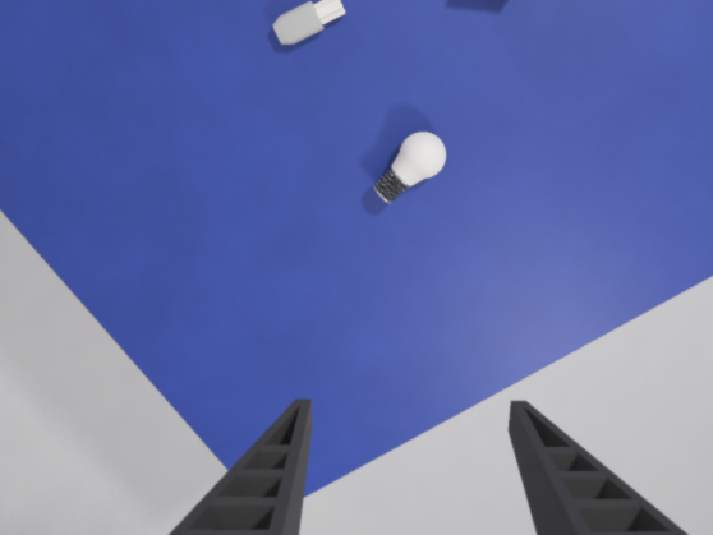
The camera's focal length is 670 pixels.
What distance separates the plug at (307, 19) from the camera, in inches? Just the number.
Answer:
15
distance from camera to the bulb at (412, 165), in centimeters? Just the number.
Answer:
40
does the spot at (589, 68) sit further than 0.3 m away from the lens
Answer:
Yes
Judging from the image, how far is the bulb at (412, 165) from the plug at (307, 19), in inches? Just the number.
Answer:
4
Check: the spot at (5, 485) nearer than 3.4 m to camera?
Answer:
Yes
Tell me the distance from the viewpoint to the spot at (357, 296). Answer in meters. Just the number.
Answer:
0.46
